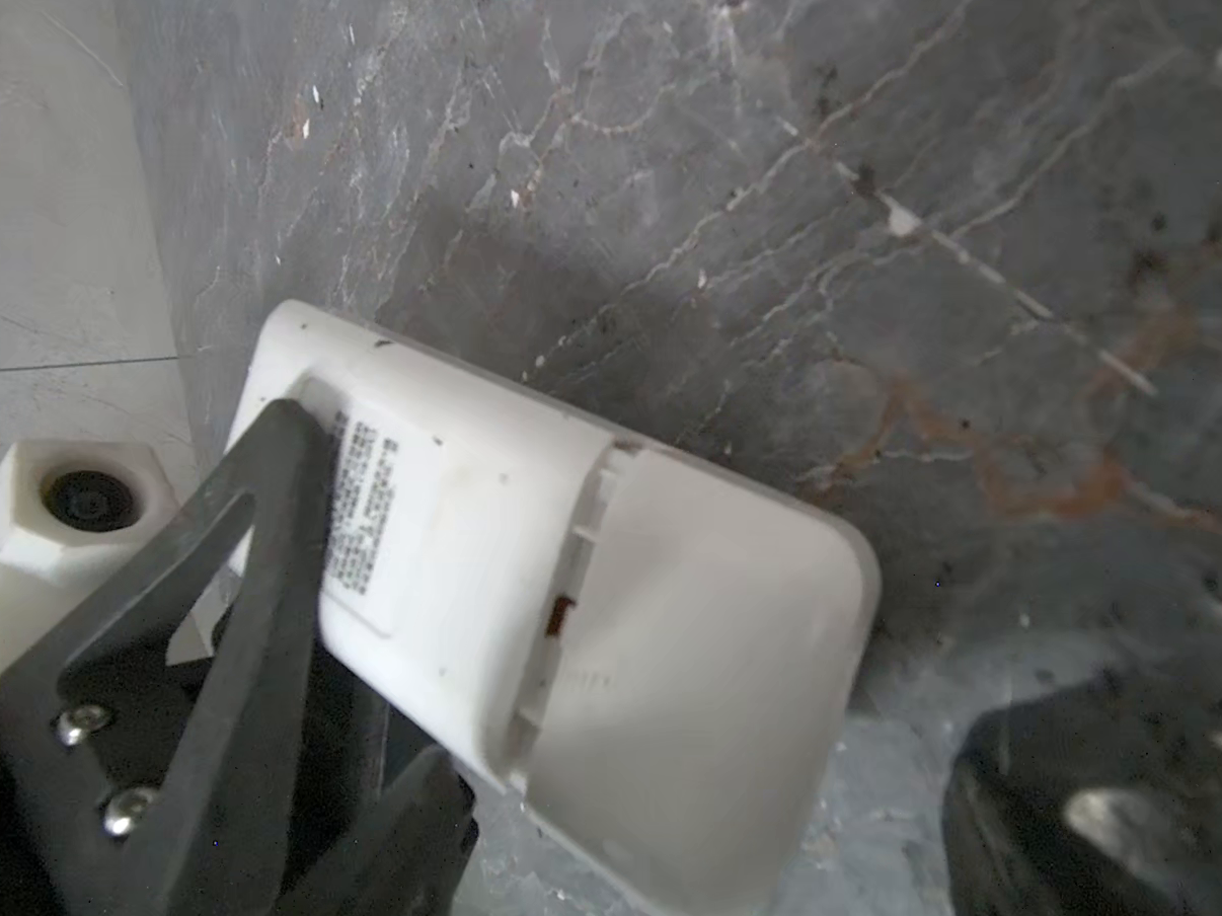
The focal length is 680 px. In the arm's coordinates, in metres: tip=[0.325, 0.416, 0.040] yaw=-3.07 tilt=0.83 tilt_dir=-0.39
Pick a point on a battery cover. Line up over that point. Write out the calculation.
Battery cover: pixel (699, 689)
Where the gripper would land: (700, 782)
Error right in the picture ≈ 0.003 m
Error up in the picture ≈ 0.015 m
Picture right, in the arm's axes = (cos(yaw), sin(yaw)) = (cos(-3.07), sin(-3.07)) = (-0.997, -0.072)
Picture up, in the arm's axes = (-sin(yaw), cos(yaw)) = (0.072, -0.997)
Move = error right * picture right + error up * picture up = 0.003 * (-0.997, -0.072) + 0.015 * (0.072, -0.997) = (-0.002, -0.015) m
Target = tip + move = (0.325, 0.416) + (-0.002, -0.015) = (0.323, 0.401) m
Length of the move = sqrt((-0.002)^2 + (-0.015)^2) = 0.015 m
Lined up already (within 0.02 m)? 0.015 < 0.02, so yes
